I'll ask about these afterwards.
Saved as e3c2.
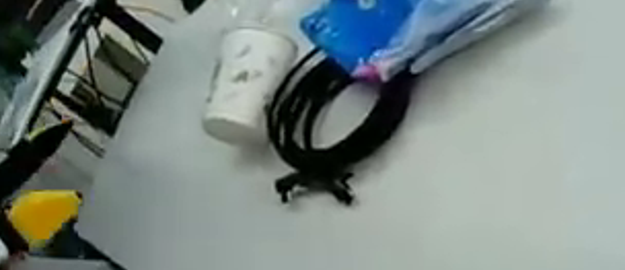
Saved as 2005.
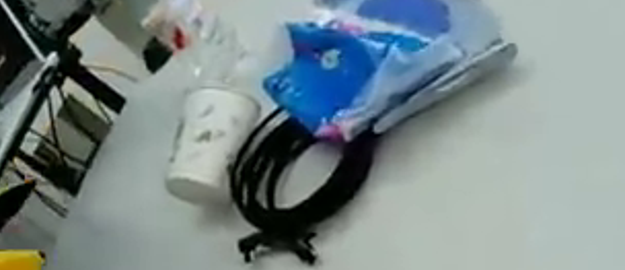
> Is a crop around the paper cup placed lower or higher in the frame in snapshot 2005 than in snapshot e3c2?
lower
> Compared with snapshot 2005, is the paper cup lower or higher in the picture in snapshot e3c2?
higher
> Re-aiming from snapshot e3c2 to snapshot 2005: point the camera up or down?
up
